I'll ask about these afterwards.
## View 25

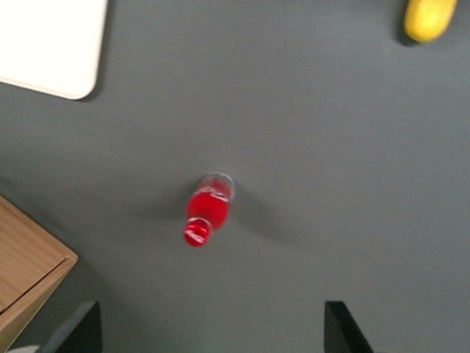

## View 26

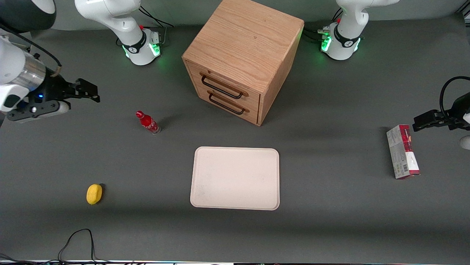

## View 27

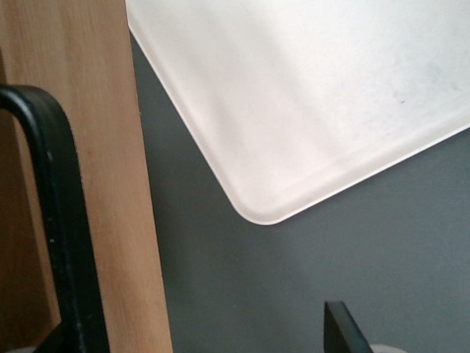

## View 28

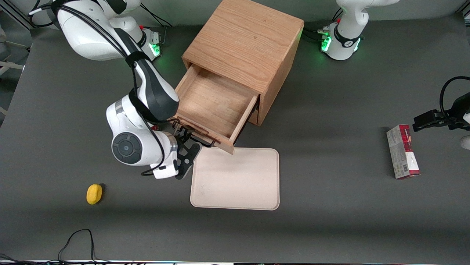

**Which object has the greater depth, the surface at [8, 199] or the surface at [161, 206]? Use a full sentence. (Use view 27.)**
Of the surface at [8, 199] and the surface at [161, 206], the more remote from the camera is the surface at [161, 206].

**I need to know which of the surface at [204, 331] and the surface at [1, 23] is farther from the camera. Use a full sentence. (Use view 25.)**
Looking at the surface at [204, 331] and the surface at [1, 23], the one further back is the surface at [204, 331].

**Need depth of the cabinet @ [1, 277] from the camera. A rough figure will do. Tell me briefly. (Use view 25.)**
The cabinet @ [1, 277] is at a depth of 0.50 m.

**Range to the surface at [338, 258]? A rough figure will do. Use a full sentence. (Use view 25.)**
The estimated depth of the surface at [338, 258] from the camera is 0.61 m.

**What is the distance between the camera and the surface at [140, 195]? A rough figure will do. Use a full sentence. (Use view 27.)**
The surface at [140, 195] lies at roughly 0.21 m from the camera.

